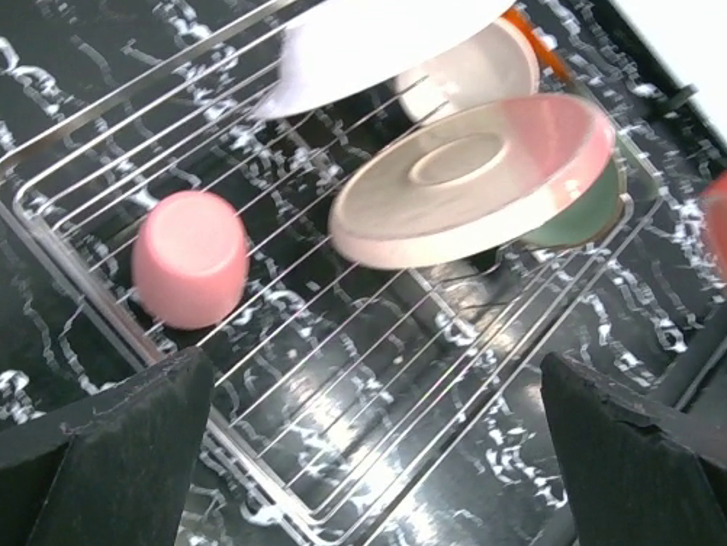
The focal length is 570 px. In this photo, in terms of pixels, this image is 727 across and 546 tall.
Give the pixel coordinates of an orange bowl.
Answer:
(539, 44)

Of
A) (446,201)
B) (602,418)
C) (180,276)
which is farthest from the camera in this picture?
(446,201)

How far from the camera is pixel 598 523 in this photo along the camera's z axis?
0.109 meters

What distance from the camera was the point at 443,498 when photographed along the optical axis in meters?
0.461

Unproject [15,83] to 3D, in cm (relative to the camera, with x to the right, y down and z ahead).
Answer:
(-27.0, -14.7, 45.1)

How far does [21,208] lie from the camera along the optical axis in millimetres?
427

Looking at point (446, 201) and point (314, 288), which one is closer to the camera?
point (446, 201)

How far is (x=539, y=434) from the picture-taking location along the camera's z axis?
0.500 m

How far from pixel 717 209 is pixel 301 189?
0.339m

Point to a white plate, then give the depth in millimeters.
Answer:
(383, 23), 351 millimeters

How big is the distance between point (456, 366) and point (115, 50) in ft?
1.292

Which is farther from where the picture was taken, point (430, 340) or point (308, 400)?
point (430, 340)

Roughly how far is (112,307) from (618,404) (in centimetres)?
40.1

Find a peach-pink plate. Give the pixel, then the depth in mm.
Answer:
[478,174], 369 mm

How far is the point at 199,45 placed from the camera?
1.627 feet

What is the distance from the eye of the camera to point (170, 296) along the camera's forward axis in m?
0.349

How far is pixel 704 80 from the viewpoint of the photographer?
0.643 metres

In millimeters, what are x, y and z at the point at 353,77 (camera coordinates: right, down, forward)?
(-6, -117, 343)

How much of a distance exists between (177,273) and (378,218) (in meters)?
0.135

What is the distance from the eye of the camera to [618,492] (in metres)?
0.100
